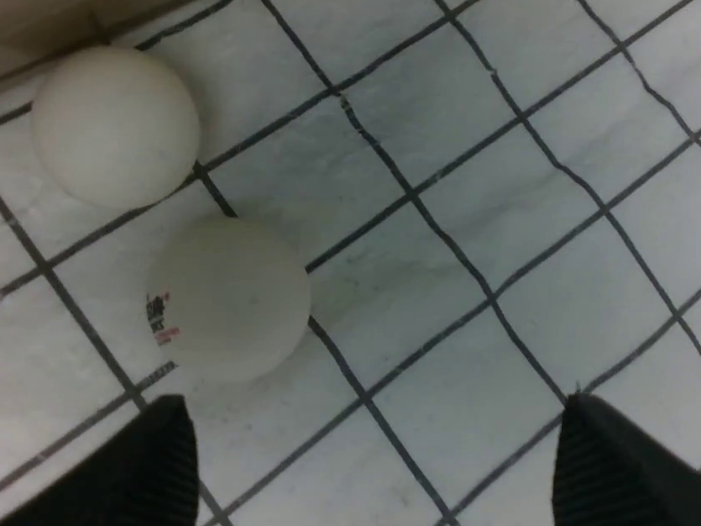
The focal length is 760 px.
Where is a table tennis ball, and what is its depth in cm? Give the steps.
Position in the image: (115, 119)
Endpoints: (32, 128), (198, 128)
Span in the image = 198 - 32 = 166 px
Actual span ≈ 3.9 cm
Distance from the camera = focal length × actual span / span in the image = 760 × 3.9 / 166 = 17.9 cm
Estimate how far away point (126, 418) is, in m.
0.192
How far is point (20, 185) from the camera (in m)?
0.200
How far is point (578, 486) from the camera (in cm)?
10.9
